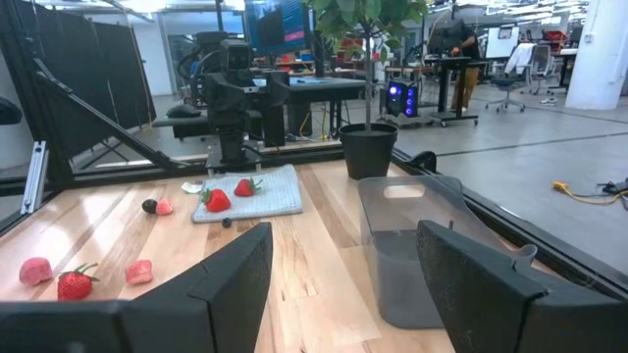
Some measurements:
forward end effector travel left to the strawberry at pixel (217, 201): 37.5 centimeters
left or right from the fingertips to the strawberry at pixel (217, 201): Left
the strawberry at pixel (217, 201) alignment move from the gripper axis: Left: 16.8 centimeters and down: 16.2 centimeters
